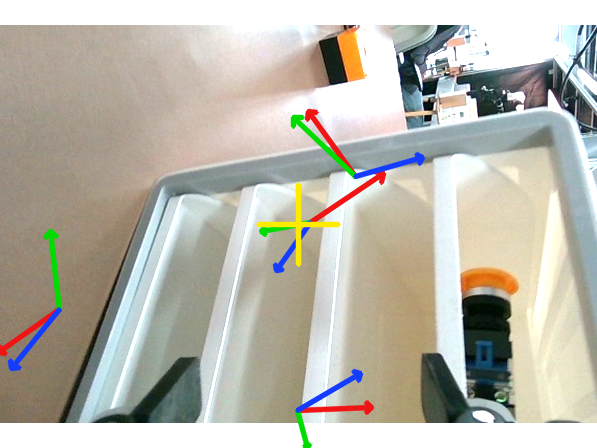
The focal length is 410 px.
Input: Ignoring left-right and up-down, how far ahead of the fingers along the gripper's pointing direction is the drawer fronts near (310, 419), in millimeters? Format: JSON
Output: {"answer_mm": 31}
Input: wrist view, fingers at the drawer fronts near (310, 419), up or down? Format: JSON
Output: {"answer": "down"}
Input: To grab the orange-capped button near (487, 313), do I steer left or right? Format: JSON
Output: {"answer": "right"}
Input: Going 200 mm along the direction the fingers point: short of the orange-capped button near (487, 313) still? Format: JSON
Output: {"answer": false}
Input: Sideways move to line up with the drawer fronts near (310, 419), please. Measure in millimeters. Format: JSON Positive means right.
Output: {"right_mm": -3}
